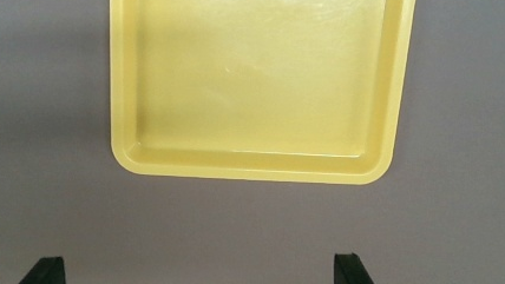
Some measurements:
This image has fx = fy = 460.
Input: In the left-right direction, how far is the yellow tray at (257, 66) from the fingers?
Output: 4.7 cm to the right
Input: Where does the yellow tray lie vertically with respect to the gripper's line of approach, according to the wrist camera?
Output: 5.2 cm up
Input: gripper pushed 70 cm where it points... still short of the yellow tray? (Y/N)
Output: N
